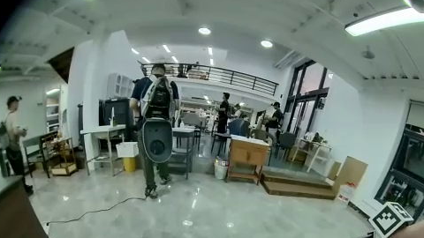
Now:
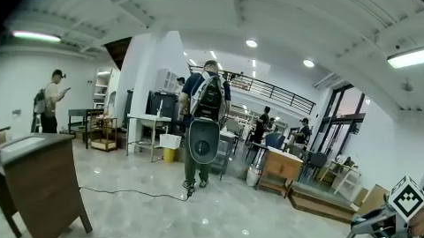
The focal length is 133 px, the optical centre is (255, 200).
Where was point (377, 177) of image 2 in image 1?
[348, 149]
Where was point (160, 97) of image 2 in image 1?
[111, 104]
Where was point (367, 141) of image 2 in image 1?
[333, 115]
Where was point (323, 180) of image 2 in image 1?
[295, 159]
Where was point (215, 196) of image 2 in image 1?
[182, 198]
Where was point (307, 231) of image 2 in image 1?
[284, 215]
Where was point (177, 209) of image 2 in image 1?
[144, 221]
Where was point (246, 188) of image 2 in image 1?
[215, 182]
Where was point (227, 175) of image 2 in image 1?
[194, 173]
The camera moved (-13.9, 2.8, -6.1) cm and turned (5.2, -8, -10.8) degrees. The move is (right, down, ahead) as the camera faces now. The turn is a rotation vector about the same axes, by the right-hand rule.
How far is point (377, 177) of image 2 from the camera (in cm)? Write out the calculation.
Same point in image 1: (348, 149)
Lens distortion: too large to triangulate
Estimated depth ≈ 241.9 cm
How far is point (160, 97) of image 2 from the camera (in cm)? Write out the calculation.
Same point in image 1: (111, 104)
Lens distortion: too large to triangulate
Estimated depth ≈ 196.2 cm
